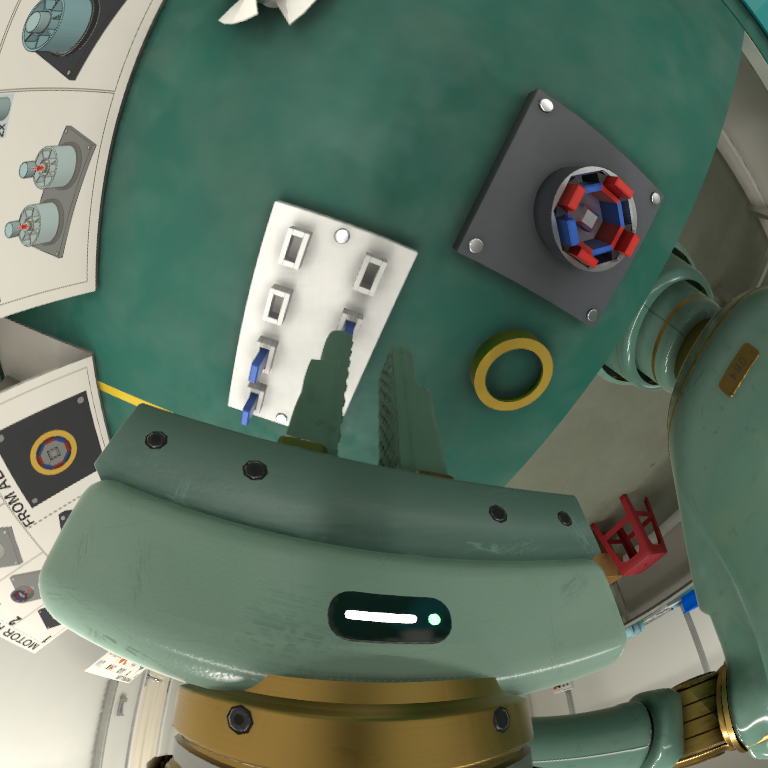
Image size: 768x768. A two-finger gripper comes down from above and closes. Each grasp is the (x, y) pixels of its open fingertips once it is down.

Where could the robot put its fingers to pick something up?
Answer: [[463, 397], [556, 337]]

